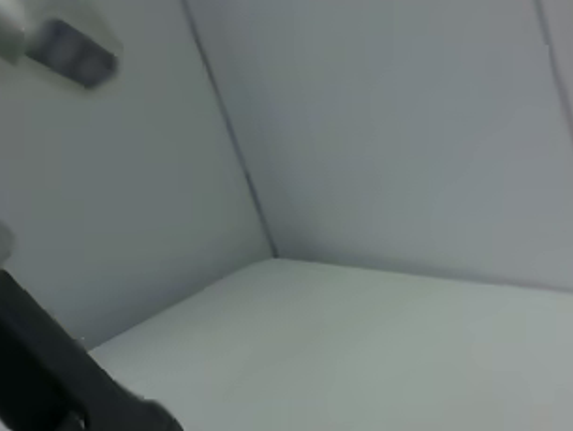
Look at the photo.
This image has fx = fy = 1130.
Operator: When you look at this picture and think about how far things are from the camera, which would you say is nearer, the point at column 143, row 325 or the point at column 313, row 44? Tell me briefly.
Robot: the point at column 313, row 44
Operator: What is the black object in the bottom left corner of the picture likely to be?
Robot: part of the gripper
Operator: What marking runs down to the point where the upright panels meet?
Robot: a thin dark line
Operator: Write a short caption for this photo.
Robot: A robot's camera looks into an empty corner where pale walls meet a white surface.
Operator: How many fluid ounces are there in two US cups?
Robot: Two US cups hold 16 US fluid ounces.
